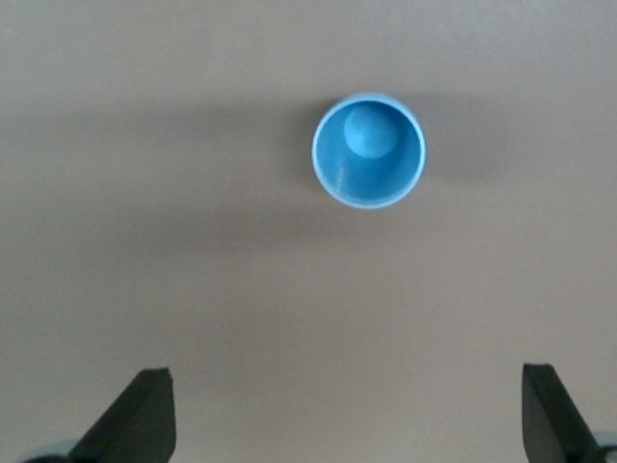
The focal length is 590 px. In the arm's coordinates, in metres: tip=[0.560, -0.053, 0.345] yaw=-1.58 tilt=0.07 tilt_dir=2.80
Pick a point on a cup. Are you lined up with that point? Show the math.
Cup: at (368, 142)
Where the gripper would land: (379, 157)
Error right in the image ≈ -0.009 m
Error up in the image ≈ 0.012 m
Image right, in the arm's axes = (cos(yaw), sin(yaw)) = (cos(-1.58), sin(-1.58)) = (-0.009, -1.000)
Image up, in the arm's axes = (-sin(yaw), cos(yaw)) = (1.000, -0.009)
Move = error right × image right + error up × image up = -0.009 × (-0.009, -1.000) + 0.012 × (1.000, -0.009) = (0.012, 0.009) m
Target = tip + move = (0.560, -0.053) + (0.012, 0.009) = (0.572, -0.044) m
Length of the move = √(0.012² + 0.009²) = 0.015 m
Lined up (within 0.02 m)? 0.015 < 0.02, so yes
